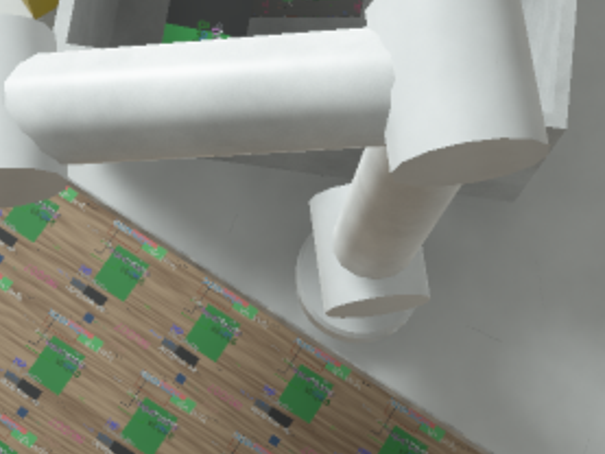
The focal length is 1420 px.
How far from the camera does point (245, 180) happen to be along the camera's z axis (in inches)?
50.75

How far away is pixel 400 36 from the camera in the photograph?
73.6cm

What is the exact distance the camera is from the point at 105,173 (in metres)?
1.285

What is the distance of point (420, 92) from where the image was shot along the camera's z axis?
0.723 m
